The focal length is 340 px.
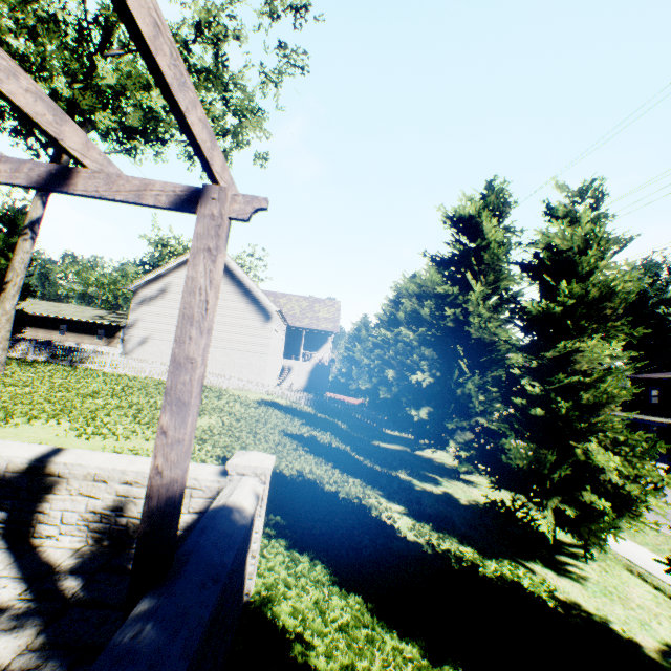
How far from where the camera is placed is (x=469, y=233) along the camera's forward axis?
13992mm

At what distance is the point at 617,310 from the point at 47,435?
13198mm

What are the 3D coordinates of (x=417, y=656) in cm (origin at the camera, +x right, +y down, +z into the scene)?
(89, 348, 364)

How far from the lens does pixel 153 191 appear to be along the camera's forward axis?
2041 millimetres

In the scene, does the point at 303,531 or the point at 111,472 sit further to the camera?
the point at 303,531

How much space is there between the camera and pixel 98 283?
7625 centimetres

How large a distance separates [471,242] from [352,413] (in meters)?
12.4

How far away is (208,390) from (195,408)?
1870 centimetres

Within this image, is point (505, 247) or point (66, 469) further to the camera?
point (505, 247)

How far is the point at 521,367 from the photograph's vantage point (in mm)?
9328

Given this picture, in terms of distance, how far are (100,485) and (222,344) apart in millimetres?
21702

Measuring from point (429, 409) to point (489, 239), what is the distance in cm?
710

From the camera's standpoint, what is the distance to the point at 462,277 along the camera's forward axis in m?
13.9

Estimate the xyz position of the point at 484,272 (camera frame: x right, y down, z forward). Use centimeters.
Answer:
(597, -253, 1341)

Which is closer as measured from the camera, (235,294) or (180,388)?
(180,388)

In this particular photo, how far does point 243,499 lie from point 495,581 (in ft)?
18.9

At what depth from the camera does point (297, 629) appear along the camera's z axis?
11.5 ft

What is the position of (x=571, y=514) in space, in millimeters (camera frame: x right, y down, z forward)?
(4691, 3547, 6656)

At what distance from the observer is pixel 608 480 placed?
7.39m

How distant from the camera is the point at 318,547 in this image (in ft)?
18.2

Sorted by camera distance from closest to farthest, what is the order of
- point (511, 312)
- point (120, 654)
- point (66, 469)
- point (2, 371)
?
point (120, 654)
point (66, 469)
point (511, 312)
point (2, 371)

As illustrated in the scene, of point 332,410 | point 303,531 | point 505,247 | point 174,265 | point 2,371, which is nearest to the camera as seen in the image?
point 303,531

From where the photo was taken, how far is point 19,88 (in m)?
1.53
